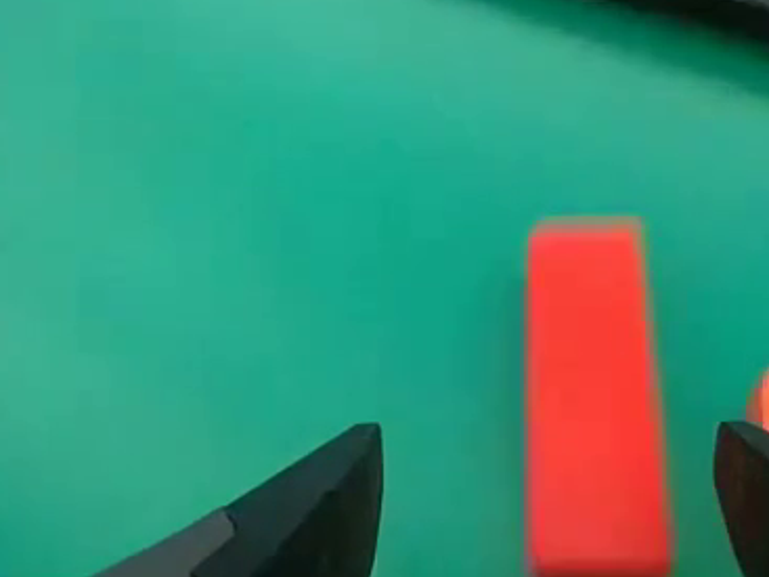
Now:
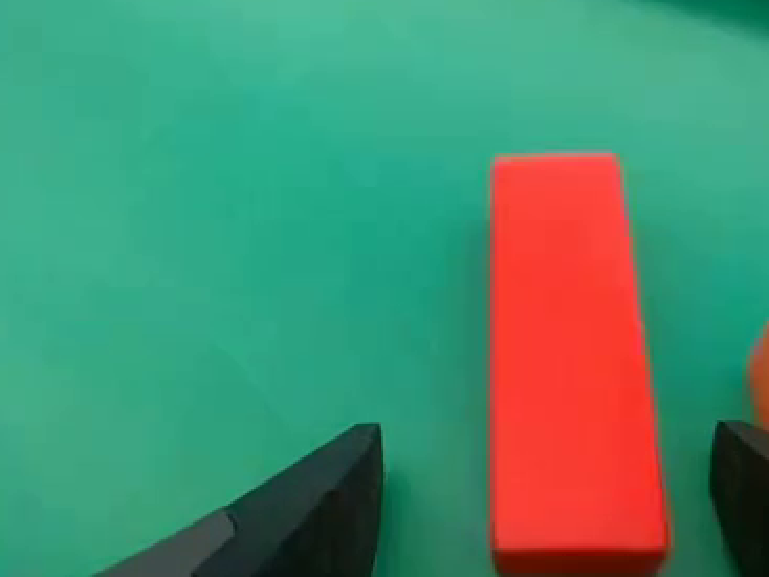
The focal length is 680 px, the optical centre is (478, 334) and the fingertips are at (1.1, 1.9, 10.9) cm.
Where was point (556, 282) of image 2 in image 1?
[584, 337]
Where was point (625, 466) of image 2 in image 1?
[639, 496]
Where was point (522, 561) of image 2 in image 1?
[553, 574]
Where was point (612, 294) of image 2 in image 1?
[631, 348]
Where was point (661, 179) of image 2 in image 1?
[678, 236]
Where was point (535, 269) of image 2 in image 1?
[566, 325]
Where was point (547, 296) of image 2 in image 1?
[576, 350]
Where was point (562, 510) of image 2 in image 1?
[588, 534]
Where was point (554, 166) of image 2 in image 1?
[584, 231]
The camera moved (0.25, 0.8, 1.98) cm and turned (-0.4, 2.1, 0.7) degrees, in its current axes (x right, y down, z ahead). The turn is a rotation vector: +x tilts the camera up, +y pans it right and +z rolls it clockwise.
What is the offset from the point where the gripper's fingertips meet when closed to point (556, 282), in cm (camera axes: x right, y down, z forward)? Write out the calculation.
In image 1: (584, 337)
Lens distortion: small
Without the rotation = (584, 337) rotated by (0.4, -2.1, -0.7) degrees = (559, 331)
Shift in y = 331 - 282 = 49 px
Pixels from centre = 331 - 334 = -3 px
Depth = (focal length × move down - pixels from centre × move ahead) / shift = (680 × 0.8 - (-3) × 1.98) / 49 = (544 - (-5.94)) / 49 = 549.94 / 49 = 11.2 cm
Right of the camera = (x - centre x) × depth / focal length = (556 - 478) × 11.2 / 680 = 1.3 cm
Down from the camera = (y - centre y) × depth / focal length = (282 - 334) × 11.2 / 680 = -0.9 cm
Offset = (right, down, depth) - fingertips = (1.3, -0.9, 11.2) - (1.1, 1.9, 10.9) = (0.2, -2.8, 0.3) cm
If I closed now, would that point be between the fingertips? no
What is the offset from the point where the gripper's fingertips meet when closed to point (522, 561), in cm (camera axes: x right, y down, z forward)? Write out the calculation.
In image 1: (553, 574)
Lens distortion: small
Without the rotation = (553, 574) rotated by (0.4, -2.1, -0.7) degrees = (531, 567)
Shift in x = 531 - 522 = 9 px, too small to triangulate
Estimated depth ≈ 9.7 cm
Right of the camera = (x - centre x) × depth / focal length = (522 - 478) × 9.7 / 680 = 0.6 cm
Down from the camera = (y - centre y) × depth / focal length = (561 - 334) × 9.7 / 680 = 3.2 cm
Offset = (right, down, depth) - fingertips = (0.6, 3.2, 9.7) - (1.1, 1.9, 10.9) = (-0.5, 1.3, -1.2) cm
If I closed now, would that point be between the fingertips? yes
